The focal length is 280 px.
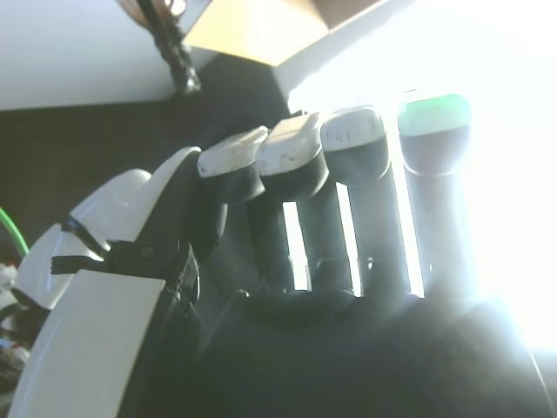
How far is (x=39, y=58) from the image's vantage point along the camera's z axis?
337 millimetres

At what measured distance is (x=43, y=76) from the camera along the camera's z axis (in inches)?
14.61

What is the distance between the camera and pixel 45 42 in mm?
314

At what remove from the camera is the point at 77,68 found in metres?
0.383
